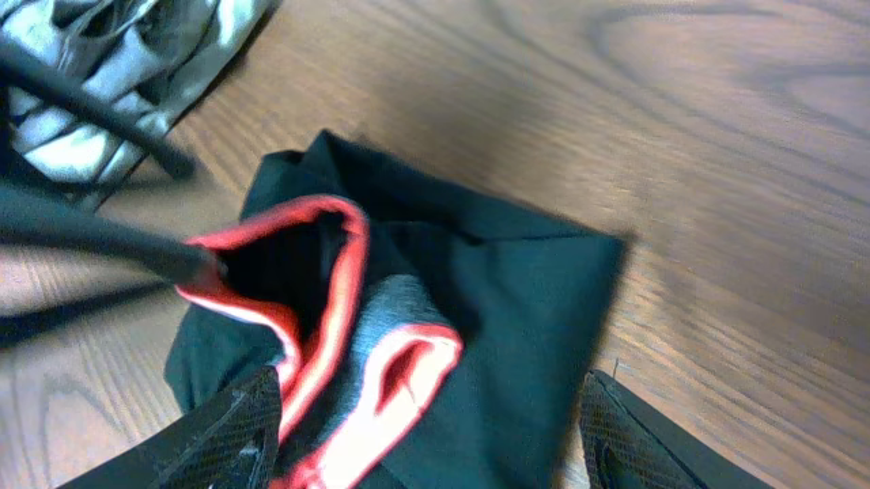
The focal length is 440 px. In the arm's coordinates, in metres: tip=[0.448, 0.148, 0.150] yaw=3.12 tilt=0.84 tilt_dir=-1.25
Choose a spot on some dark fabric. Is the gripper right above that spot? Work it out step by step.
Dark fabric: at (514, 270)
Spot straight below the gripper: (527, 404)
Gap right in the image ≈ -0.003 m
Gap up in the image ≈ 0.068 m
Image right, in the arm's axes = (cos(yaw), sin(yaw)) = (cos(3.12), sin(3.12)) = (-1.000, 0.022)
Image up, in the arm's axes = (-sin(yaw), cos(yaw)) = (-0.022, -1.000)
Move = gap right × image right + gap up × image up = -0.003 × (-1.000, 0.022) + 0.068 × (-0.022, -1.000) = (0.002, -0.068) m
Goal = tip + move = (0.448, 0.148) + (0.002, -0.068) = (0.450, 0.080) m
Distance to move = √(0.002² + (-0.068)²) = 0.068 m
Lined up (within 0.02 m)? 0.068 ≥ 0.02, so no
